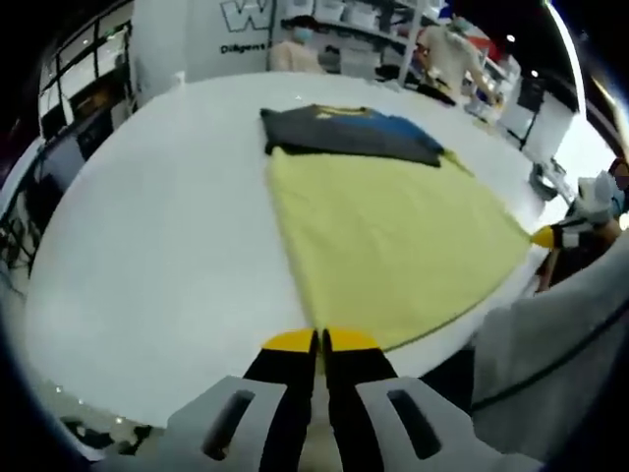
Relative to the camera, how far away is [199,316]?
122 millimetres

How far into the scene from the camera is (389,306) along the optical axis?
14.3 cm

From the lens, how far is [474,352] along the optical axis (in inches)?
4.84

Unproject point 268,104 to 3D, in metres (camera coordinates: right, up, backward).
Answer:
(-0.114, 0.295, -0.395)

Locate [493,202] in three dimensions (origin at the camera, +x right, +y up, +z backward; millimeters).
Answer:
(317, 62, -279)

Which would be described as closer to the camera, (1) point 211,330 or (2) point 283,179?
(1) point 211,330

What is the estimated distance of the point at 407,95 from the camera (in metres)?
0.817

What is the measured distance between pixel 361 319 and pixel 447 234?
14.1cm

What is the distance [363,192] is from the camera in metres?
0.219

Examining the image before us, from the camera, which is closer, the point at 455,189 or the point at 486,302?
the point at 486,302

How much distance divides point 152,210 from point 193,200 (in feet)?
0.170

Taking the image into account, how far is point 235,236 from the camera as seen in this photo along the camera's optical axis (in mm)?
168

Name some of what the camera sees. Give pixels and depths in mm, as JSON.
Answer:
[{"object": "yellow cloth", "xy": [393, 236], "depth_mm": 185}, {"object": "grey sleeve", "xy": [307, 132], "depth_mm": 290}, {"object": "white table", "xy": [157, 226], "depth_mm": 162}]

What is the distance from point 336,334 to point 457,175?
350mm

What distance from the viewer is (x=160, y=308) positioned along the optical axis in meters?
0.118

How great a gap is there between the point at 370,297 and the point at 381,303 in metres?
0.010

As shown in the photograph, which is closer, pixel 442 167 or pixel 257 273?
pixel 257 273

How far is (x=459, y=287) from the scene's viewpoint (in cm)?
15.9
